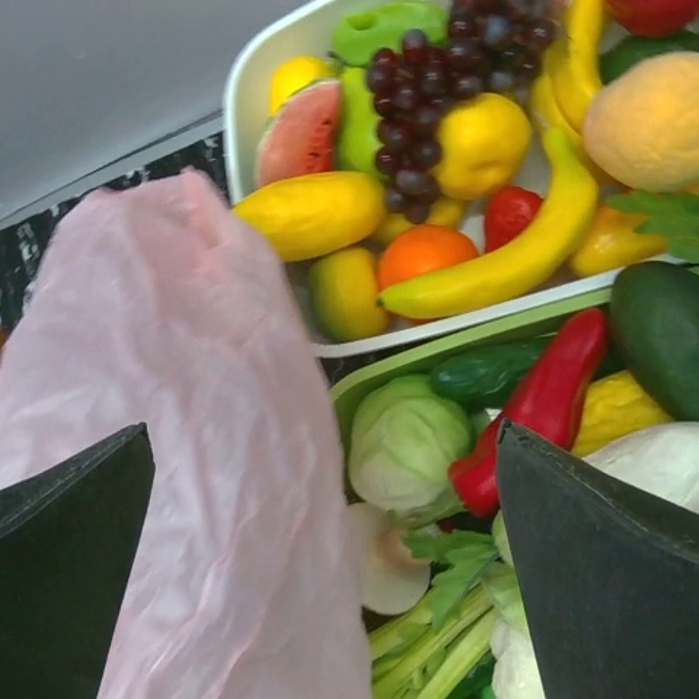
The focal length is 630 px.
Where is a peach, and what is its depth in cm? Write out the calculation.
Position in the image: (666, 118)
Endpoints: (652, 191), (668, 52)
Size in the image = sqrt((668 - 652)**2 + (191 - 52)**2) = 140 px
Real size ~ 7.4 cm
Distance from the camera = focal length * real size / size in the image = 630 * 7.4 / 140 = 33.3 cm
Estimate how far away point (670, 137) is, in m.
0.341
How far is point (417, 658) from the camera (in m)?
0.398
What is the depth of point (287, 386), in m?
0.299
